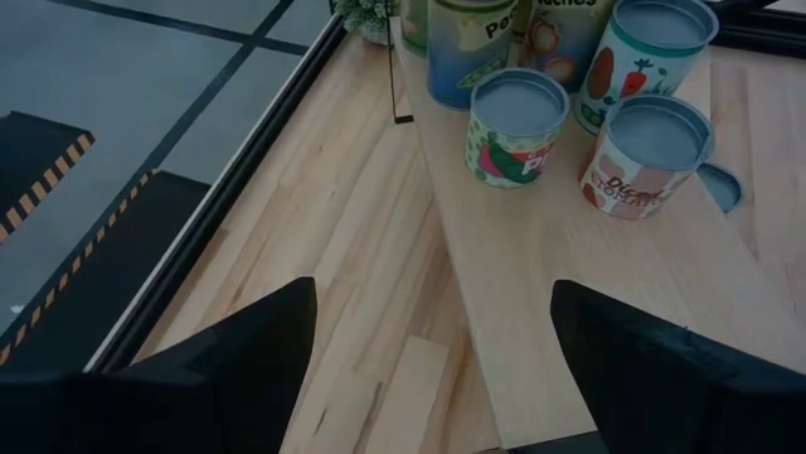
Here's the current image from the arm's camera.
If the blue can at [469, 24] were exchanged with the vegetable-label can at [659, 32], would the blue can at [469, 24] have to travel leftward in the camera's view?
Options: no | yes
no
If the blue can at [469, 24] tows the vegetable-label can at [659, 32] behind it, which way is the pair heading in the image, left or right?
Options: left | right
left
